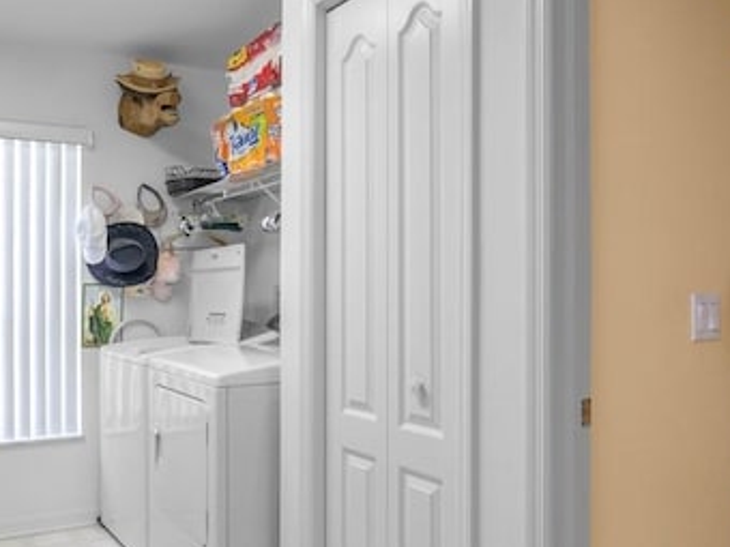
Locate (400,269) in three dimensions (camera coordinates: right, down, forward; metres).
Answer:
(0.09, -0.01, 2.02)

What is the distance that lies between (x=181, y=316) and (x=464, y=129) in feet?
8.70

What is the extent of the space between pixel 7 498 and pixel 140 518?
968 millimetres

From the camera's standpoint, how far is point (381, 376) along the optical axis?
2074 mm

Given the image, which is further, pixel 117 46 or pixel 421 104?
pixel 117 46

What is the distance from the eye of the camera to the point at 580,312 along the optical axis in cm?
166

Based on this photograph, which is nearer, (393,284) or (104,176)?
(393,284)

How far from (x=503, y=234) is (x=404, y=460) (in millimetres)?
693

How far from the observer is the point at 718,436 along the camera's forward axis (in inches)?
77.5

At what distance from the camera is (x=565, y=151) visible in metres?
1.65

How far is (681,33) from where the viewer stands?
1.88 m

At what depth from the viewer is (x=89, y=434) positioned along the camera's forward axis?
147 inches

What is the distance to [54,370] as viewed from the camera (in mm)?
3674

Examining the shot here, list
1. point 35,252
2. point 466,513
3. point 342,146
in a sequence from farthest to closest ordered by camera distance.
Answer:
point 35,252 > point 342,146 > point 466,513

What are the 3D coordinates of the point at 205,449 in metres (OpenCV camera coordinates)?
(-0.56, 0.61, 2.42)

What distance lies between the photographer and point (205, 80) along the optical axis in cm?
411

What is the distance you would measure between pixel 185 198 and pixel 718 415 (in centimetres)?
286

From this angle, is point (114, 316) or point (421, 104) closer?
point (421, 104)

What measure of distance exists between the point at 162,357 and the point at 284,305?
0.75 m

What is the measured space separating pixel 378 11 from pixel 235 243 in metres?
1.94

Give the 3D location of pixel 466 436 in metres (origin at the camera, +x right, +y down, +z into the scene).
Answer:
(0.24, 0.39, 1.74)

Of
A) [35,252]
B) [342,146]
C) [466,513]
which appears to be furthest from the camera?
[35,252]

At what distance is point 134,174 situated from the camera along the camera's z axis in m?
3.88
